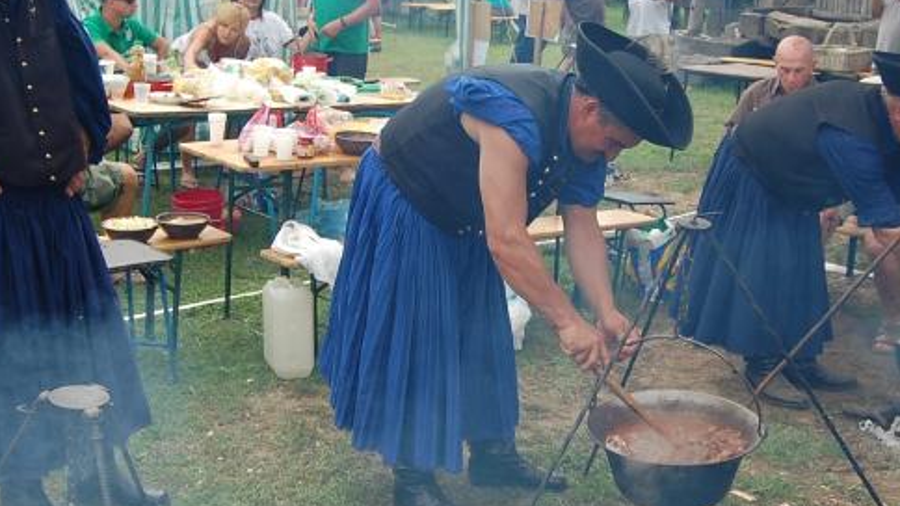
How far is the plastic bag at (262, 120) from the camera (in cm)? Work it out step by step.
Edges: (238, 141), (279, 111)
Real size ~ 32.3 cm
Apparent size = sqrt((279 - 238)**2 + (141 - 111)**2) = 51 px
Focal length ~ 1140 px
Depth = focal length * real size / apparent size = 1140 * 32.3 / 51 = 722.0 cm
